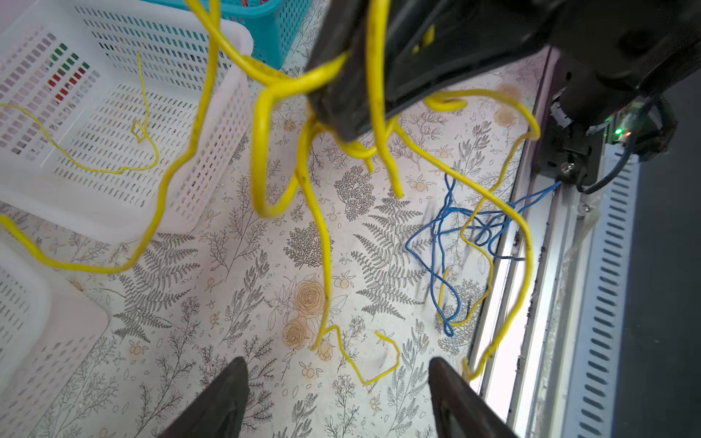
Input: For alignment with the teal basket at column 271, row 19, would you move the gripper left or right?
Output: With the gripper as reference, the teal basket sits to the left.
Input: tcp to the teal basket along the approach axis, how far
Give it in cm.
Output: The teal basket lies ahead of the gripper tips, along the gripper axis, by 33.0 cm.
